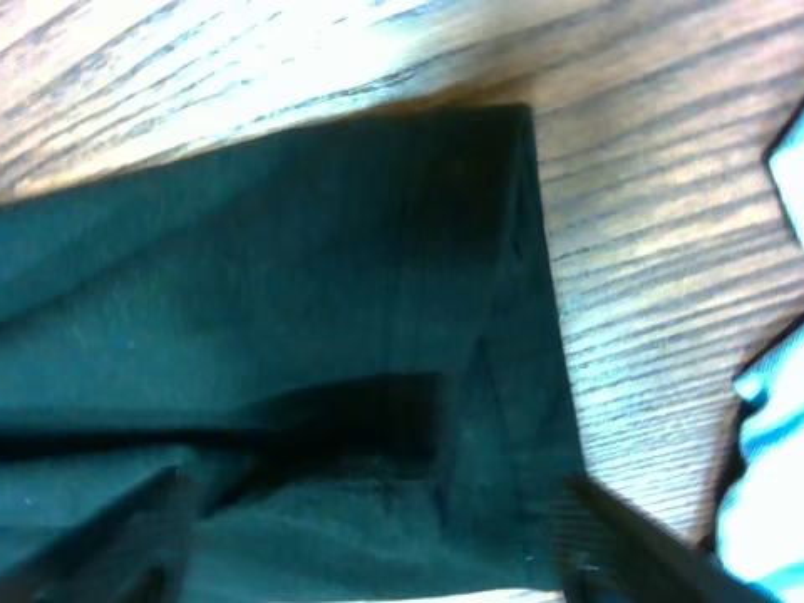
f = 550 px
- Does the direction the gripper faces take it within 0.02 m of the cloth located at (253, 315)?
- no
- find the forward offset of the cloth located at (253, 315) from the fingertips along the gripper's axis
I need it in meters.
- 0.047 m
